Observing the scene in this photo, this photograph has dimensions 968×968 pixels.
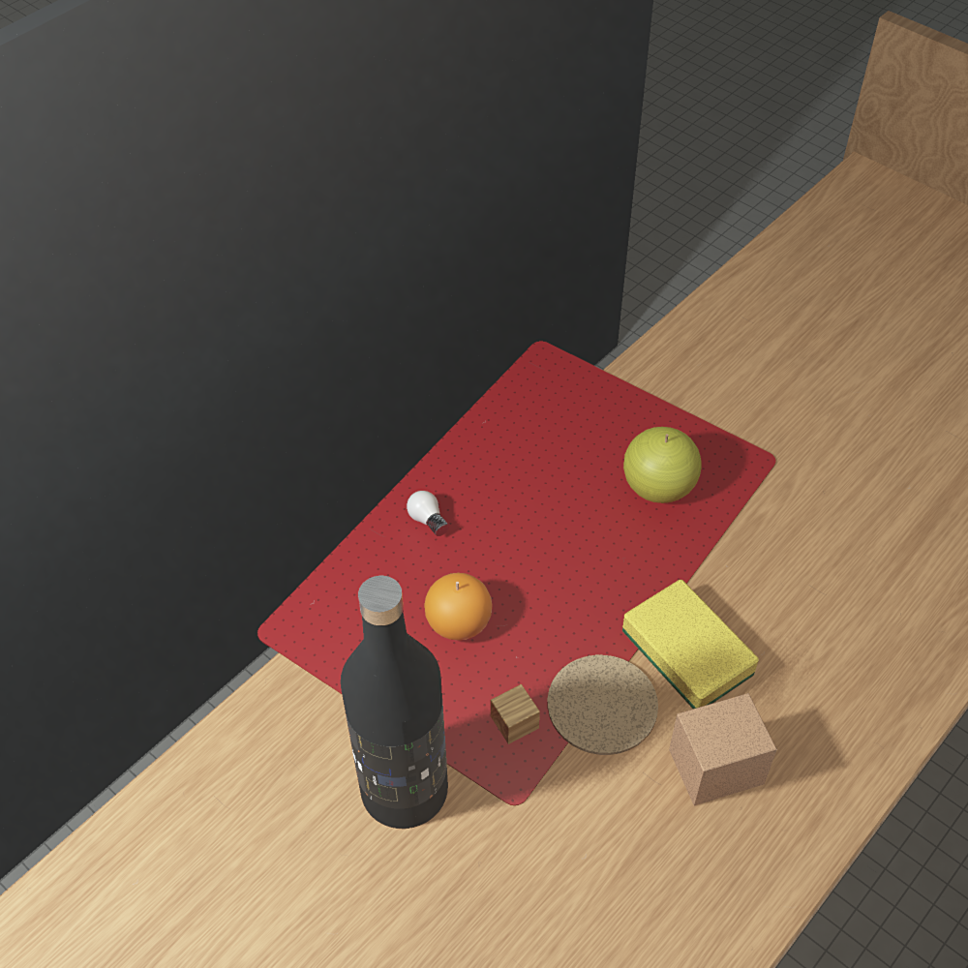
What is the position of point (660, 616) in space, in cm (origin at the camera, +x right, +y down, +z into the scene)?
(16.3, 12.2, 119.2)

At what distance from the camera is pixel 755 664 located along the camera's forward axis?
116.5 cm

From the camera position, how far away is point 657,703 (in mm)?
1163

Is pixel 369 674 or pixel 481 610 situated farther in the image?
pixel 481 610

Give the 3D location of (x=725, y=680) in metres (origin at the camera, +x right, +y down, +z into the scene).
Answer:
(0.215, 0.175, 1.150)

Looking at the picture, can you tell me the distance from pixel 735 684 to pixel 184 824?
0.50m

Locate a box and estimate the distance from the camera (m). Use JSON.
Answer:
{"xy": [721, 748], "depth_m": 1.067}

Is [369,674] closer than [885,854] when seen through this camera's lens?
Yes

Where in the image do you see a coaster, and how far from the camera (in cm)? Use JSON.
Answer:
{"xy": [602, 705], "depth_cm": 116.2}

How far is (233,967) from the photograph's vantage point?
3.361 feet

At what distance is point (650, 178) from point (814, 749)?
1675 mm

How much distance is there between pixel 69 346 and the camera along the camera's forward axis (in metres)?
1.28

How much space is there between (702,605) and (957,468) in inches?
13.56

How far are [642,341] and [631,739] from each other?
19.74 inches

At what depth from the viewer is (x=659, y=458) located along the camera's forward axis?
1260 millimetres

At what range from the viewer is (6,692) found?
4.897 feet

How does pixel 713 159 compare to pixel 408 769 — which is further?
pixel 713 159

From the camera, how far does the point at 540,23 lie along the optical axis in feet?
5.24

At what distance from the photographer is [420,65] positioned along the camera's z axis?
1.46m
